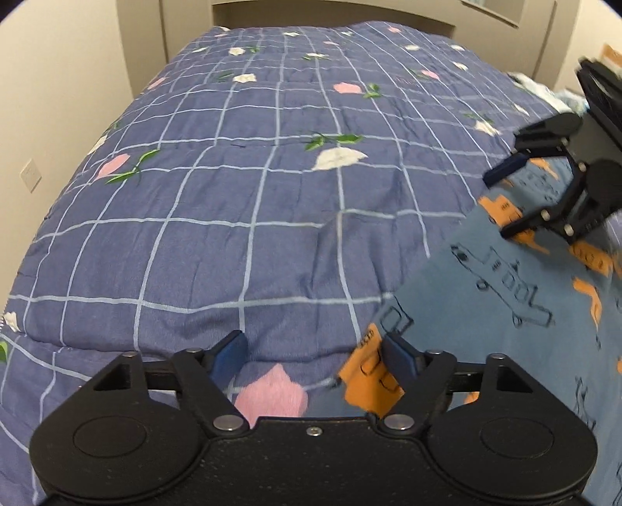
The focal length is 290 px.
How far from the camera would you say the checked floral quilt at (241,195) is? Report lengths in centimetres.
22.5 centimetres.
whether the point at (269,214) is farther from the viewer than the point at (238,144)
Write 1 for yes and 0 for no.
0
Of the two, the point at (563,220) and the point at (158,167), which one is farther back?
The point at (158,167).
